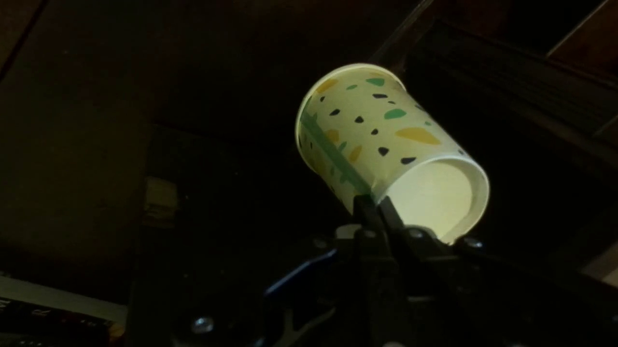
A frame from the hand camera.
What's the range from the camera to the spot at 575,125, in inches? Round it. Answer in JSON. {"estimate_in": 8}
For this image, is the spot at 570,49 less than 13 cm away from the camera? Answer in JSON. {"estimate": false}
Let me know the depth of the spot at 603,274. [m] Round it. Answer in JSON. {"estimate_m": 0.16}
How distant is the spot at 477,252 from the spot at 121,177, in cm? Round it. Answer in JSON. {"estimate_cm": 32}
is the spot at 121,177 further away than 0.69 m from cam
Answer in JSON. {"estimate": false}
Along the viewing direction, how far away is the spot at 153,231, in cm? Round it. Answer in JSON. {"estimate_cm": 20}
